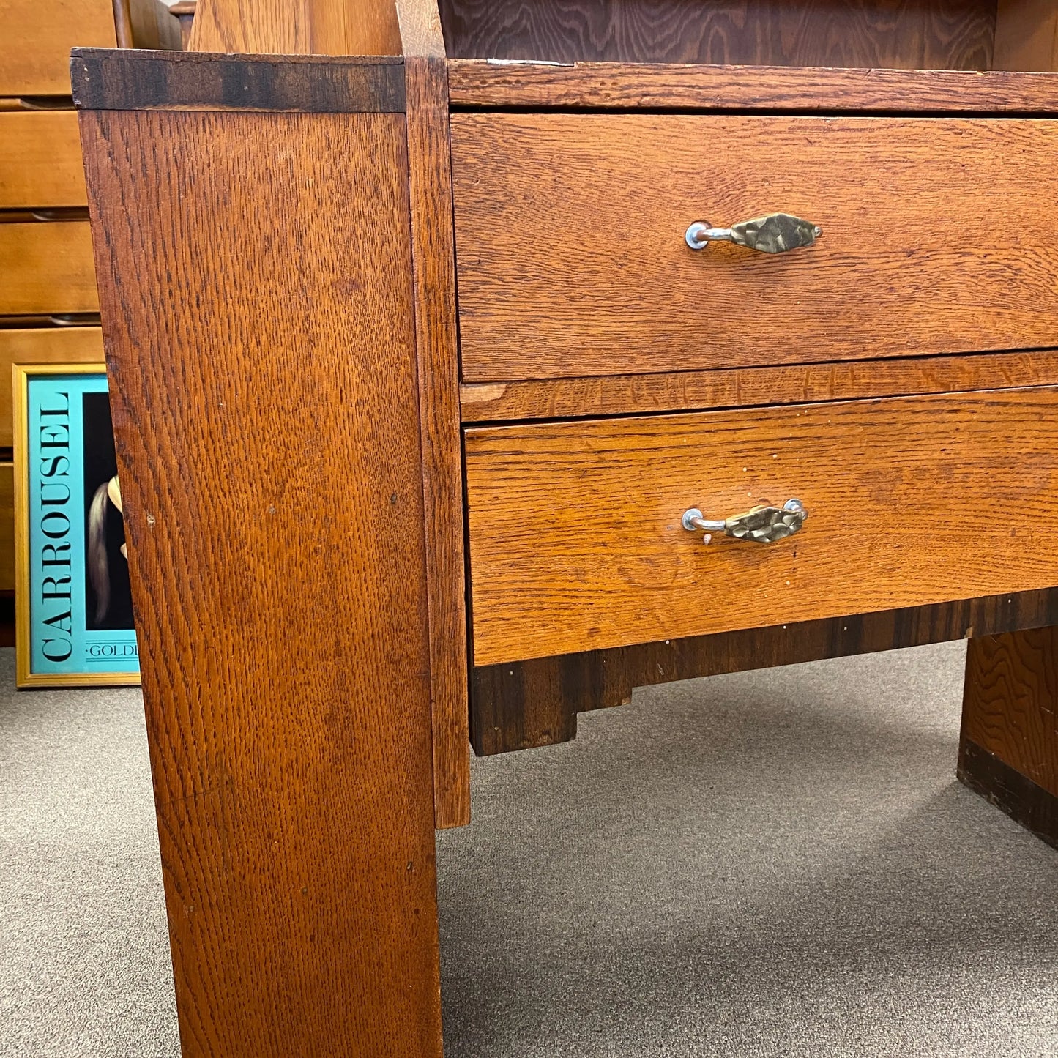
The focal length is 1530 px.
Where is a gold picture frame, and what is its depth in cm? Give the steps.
Pixel: (24, 541)
Opposite edges: (37, 366), (53, 684)
Apparent size = sqrt((53 - 37)^2 + (684 - 366)^2) = 318 px
Real size ≈ 47.5 cm
Distance from the camera = focal length * real size / apparent size = 1530 * 47.5 / 318 = 228.5 cm
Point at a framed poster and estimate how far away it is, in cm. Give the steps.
Pixel: (71, 532)
Opposite edges: (58, 364), (80, 684)
Apparent size = sqrt((80 - 58)^2 + (684 - 364)^2) = 321 px
Real size ≈ 48.5 cm
Distance from the camera = focal length * real size / apparent size = 1530 * 48.5 / 321 = 231.2 cm
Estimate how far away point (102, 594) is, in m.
2.302
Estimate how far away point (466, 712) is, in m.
1.115
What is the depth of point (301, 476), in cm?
105.8
